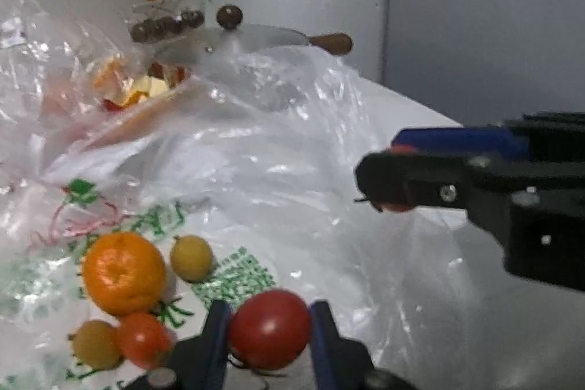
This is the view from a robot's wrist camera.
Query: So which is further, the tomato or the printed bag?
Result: printed bag
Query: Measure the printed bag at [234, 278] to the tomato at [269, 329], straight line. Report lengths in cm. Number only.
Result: 10
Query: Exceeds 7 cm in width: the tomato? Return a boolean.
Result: false
